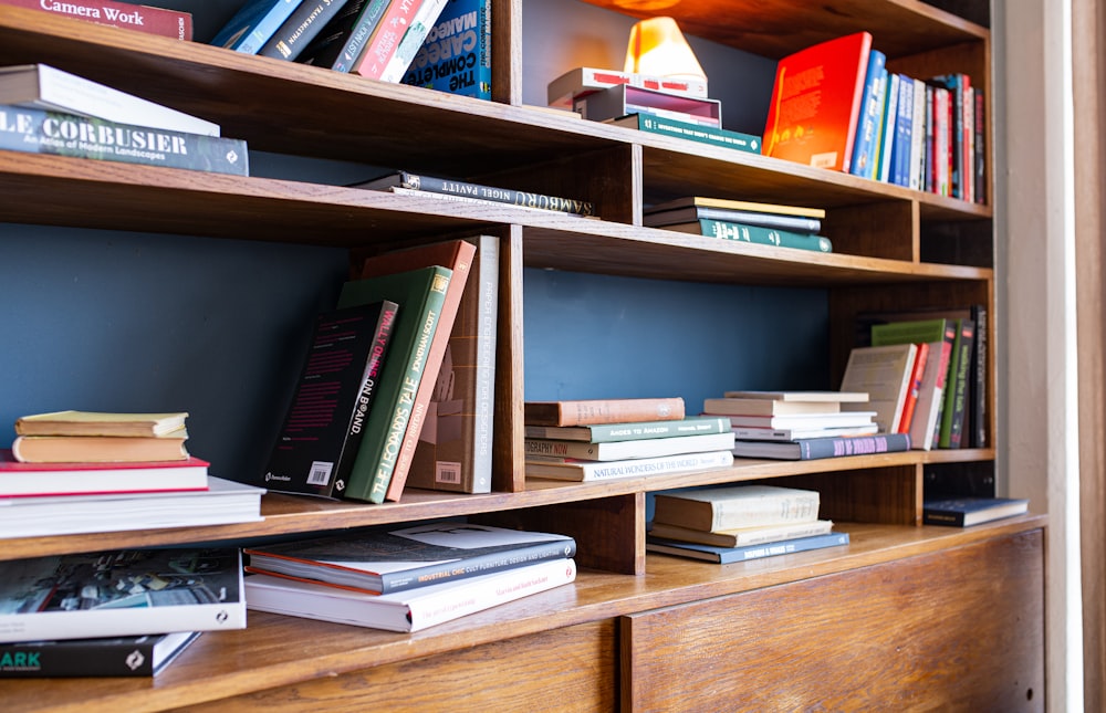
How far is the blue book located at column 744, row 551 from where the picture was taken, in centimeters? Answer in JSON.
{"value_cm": 191.3}
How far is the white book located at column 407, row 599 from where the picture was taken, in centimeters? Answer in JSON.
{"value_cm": 151.5}
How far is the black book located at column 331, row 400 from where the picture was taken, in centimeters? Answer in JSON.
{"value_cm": 163.7}
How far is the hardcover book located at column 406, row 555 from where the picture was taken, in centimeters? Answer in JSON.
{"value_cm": 161.1}
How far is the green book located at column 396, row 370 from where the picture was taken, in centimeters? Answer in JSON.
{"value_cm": 159.4}
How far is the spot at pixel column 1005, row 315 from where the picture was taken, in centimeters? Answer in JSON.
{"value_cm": 248.0}
